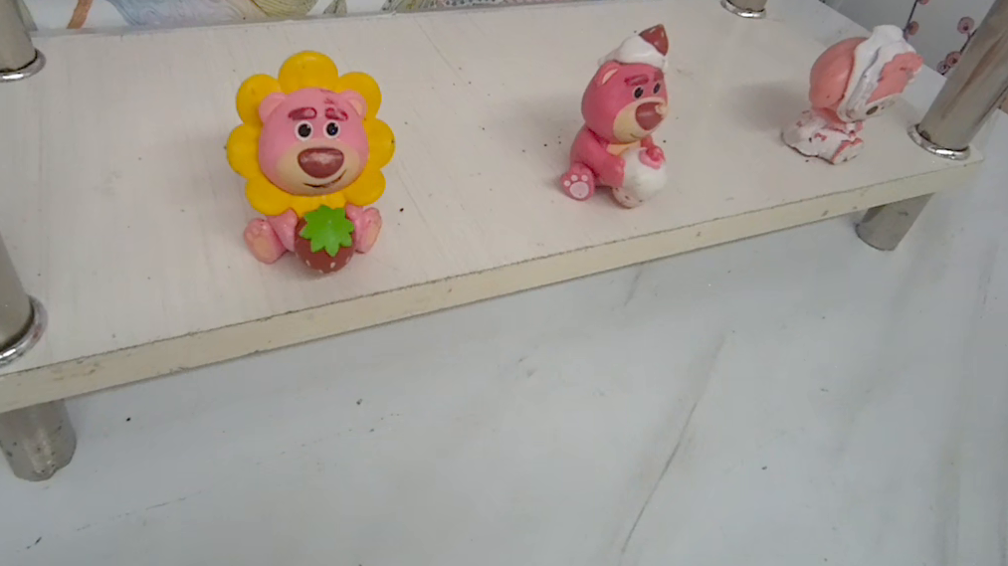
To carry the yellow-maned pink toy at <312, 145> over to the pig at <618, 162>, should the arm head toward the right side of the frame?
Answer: yes
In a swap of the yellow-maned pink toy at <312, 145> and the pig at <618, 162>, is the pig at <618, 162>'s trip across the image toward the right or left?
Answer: left
